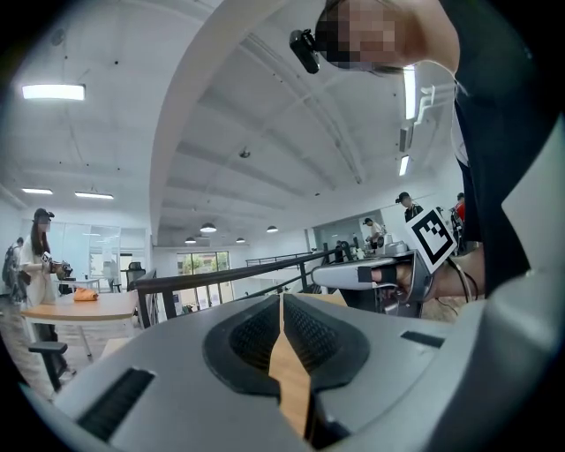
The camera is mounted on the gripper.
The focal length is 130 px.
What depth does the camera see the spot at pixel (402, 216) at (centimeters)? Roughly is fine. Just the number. 414
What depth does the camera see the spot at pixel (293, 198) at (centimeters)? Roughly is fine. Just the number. 656
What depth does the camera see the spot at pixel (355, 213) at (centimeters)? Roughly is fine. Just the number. 527
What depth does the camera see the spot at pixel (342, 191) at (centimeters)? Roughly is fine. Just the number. 557
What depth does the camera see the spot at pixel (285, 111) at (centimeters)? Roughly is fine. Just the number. 215
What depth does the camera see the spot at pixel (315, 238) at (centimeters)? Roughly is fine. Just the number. 655
